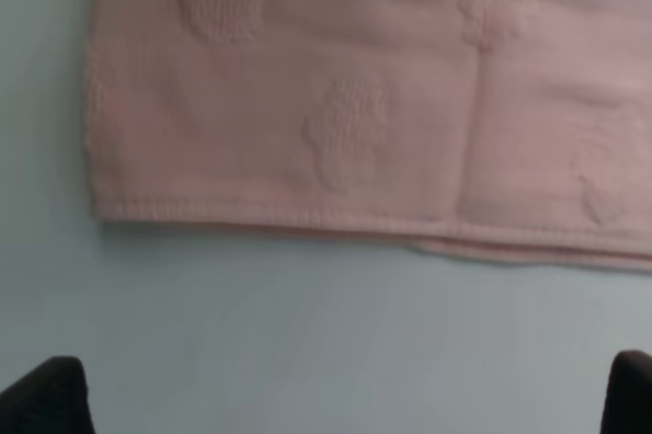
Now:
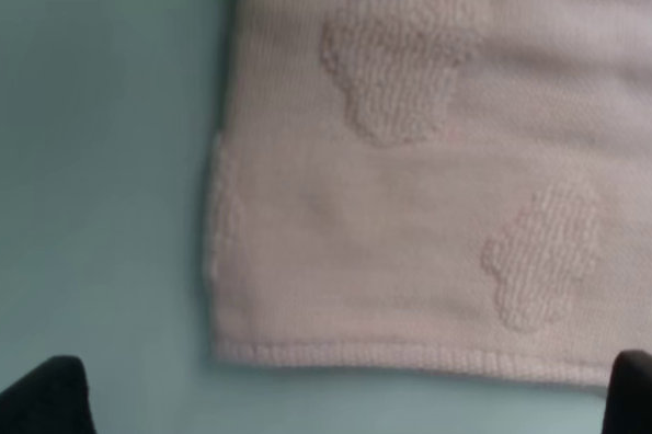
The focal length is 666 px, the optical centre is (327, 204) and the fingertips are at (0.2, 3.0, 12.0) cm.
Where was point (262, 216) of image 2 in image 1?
[124, 99]
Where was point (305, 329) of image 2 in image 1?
[164, 190]
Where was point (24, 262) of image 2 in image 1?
out of view
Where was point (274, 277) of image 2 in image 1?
[136, 148]
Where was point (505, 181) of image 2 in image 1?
[312, 71]
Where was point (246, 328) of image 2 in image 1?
[115, 188]
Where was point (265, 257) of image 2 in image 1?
[128, 131]
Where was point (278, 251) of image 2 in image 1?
[138, 127]
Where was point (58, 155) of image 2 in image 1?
out of view
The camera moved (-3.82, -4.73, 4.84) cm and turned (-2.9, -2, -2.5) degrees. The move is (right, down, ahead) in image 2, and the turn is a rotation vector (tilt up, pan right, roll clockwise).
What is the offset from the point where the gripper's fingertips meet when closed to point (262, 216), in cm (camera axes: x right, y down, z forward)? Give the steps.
Same point in image 1: (124, 99)
Lens distortion: small
Corrected for the turn = (124, 99) rotated by (2.9, 2, 2.5) degrees = (153, 57)
Shift in y = 57 - 216 = -159 px
Pixels from centre = 57 - 204 = -147 px
Depth = (focal length * move down - pixels from centre * move ahead) / shift = (666 * (-4.73) - (-147) * 4.84) / (-159) = (-3150.18 - (-711.48)) / (-159) = -2438.7 / (-159) = 15.3 cm
Right of the camera = (x - centre x) * depth / focal length = (262 - 327) * 15.3 / 666 = -1.5 cm
Down from the camera = (y - centre y) * depth / focal length = (216 - 204) * 15.3 / 666 = 0.3 cm
From the fingertips = (right, down, depth) - fingertips = (-1.5, 0.3, 15.3) - (0.2, 3.0, 12.0) = (-1.7, -2.7, 3.3) cm
Between the fingers? no
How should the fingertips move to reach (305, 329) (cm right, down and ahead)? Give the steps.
Same point in image 1: (164, 190)
Lens distortion: small
Corrected for the turn = (164, 190) rotated by (2.9, 2, 2.5) degrees = (190, 150)
Shift in y = 150 - 329 = -179 px
Pixels from centre = 150 - 204 = -54 px
Depth = (focal length * move down - pixels from centre * move ahead) / shift = (666 * (-4.73) - (-54) * 4.84) / (-179) = (-3150.18 - (-261.36)) / (-179) = -2888.82 / (-179) = 16.1 cm
Right of the camera = (x - centre x) * depth / focal length = (305 - 327) * 16.1 / 666 = -0.5 cm
Down from the camera = (y - centre y) * depth / focal length = (329 - 204) * 16.1 / 666 = 3.0 cm
From the fingertips = (right, down, depth) - fingertips = (-0.5, 3.0, 16.1) - (0.2, 3.0, 12.0) = (-0.7, 0.0, 4.1) cm
Between the fingers? no
